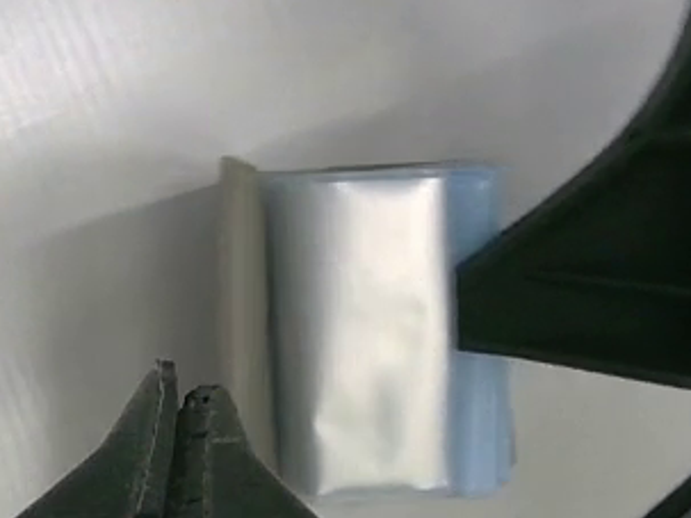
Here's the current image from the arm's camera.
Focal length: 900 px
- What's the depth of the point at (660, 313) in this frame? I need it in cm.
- It's 24 cm away.
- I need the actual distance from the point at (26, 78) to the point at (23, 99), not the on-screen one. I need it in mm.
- The distance is about 6 mm.
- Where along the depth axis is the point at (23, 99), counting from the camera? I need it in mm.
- Estimated at 230 mm.
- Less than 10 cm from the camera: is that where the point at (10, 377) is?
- No.
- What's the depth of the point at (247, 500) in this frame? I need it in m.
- About 0.09 m.
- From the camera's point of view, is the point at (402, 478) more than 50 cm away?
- No.
